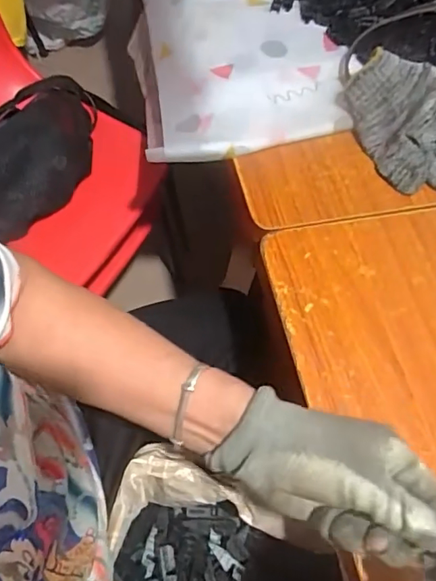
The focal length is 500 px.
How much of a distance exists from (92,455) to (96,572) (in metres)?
0.11

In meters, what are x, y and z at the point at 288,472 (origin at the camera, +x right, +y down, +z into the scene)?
(0.040, 0.110, 0.311)

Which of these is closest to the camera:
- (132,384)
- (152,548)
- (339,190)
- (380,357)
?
(132,384)

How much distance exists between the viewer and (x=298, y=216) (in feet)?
1.68

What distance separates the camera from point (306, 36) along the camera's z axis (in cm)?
62.1

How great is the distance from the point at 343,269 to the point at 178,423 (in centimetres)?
22.9

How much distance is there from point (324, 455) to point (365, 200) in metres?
0.30

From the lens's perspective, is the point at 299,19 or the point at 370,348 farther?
the point at 299,19

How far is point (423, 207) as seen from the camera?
20.66 inches

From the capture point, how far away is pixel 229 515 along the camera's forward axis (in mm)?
609

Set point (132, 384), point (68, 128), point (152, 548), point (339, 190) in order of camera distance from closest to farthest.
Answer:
point (132, 384) < point (339, 190) < point (152, 548) < point (68, 128)

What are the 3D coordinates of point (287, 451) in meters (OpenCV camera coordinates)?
(0.039, 0.097, 0.310)

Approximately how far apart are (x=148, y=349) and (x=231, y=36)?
1.368ft

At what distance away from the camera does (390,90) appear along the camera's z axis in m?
0.55

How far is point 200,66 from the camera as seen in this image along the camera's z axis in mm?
585

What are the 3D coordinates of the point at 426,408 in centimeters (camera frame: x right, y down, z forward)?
(16.6, 9.7, 43.9)

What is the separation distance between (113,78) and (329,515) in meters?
1.49

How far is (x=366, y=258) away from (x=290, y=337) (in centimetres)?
11.0

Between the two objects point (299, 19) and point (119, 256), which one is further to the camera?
point (119, 256)

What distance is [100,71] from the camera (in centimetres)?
145.8

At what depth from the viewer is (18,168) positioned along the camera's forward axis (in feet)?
2.12

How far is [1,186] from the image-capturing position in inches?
25.60

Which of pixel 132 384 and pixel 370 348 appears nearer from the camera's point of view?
pixel 132 384
